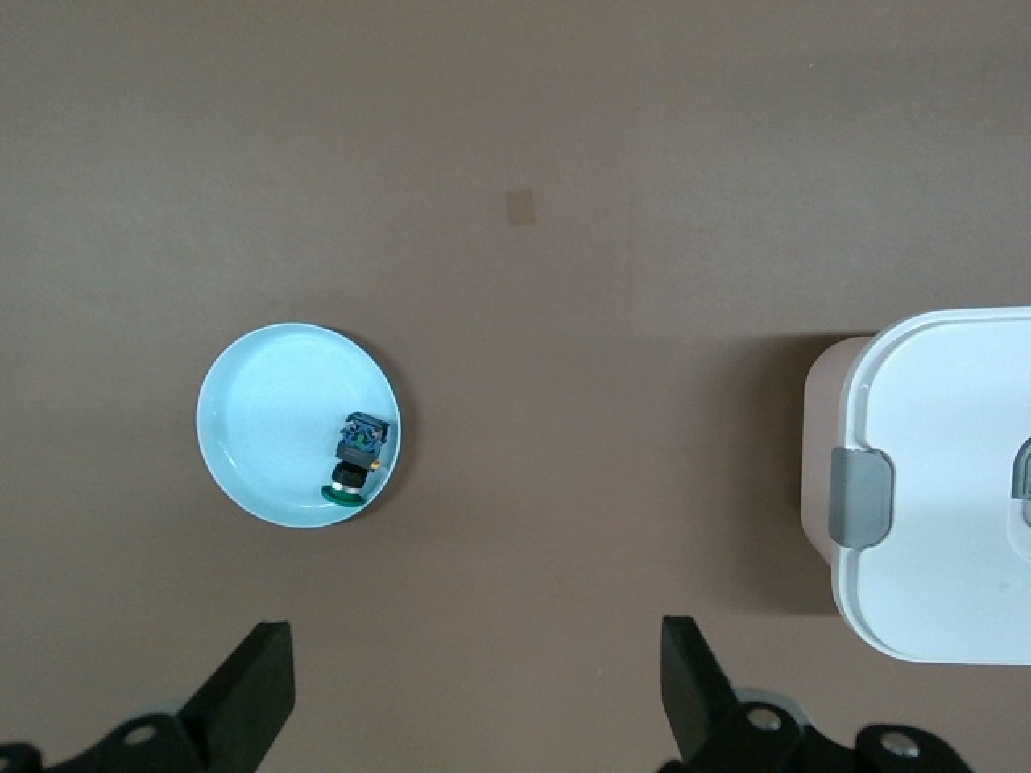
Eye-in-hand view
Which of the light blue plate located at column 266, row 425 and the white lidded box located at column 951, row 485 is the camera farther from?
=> light blue plate
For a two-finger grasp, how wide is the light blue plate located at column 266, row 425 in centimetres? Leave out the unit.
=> 18.6
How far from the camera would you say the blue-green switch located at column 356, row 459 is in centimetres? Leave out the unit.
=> 54.2
